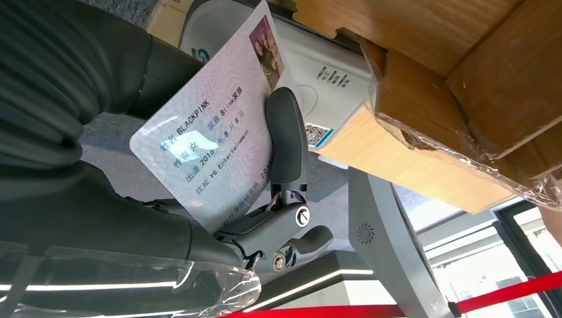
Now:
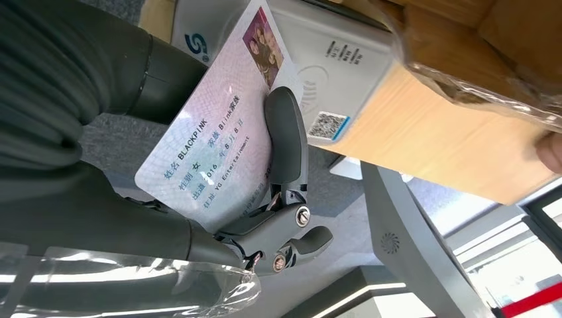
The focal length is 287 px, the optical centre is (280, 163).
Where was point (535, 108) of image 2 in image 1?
[474, 161]
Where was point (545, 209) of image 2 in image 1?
[515, 217]
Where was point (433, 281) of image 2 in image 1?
[400, 273]
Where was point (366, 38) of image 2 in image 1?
[354, 67]
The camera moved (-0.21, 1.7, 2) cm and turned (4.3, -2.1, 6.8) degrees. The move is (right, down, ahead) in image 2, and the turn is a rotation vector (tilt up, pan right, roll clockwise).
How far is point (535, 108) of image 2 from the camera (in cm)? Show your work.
Match in image 1: (474, 161)
Lens distortion: small
With the camera's turn undone = (474, 161) rotated by (-4.3, 2.1, -6.8) degrees = (489, 159)
Parallax in y = 159 - 108 = 51 px
Pixels from centre = 159 - 163 = -4 px
Depth = (focal length * move down - pixels from centre * move ahead) / parallax = (287 * 1.7 - (-4) * 2) / 51 = (487.9 - (-8)) / 51 = 495.9 / 51 = 9.7 cm
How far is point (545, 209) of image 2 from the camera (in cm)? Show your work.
Match in image 1: (515, 217)
Lens distortion: small
With the camera's turn undone = (515, 217) rotated by (-4.3, 2.1, -6.8) degrees = (543, 211)
Parallax in x = 543 - 545 = -2 px, too small to triangulate
Depth: about 273.5 cm
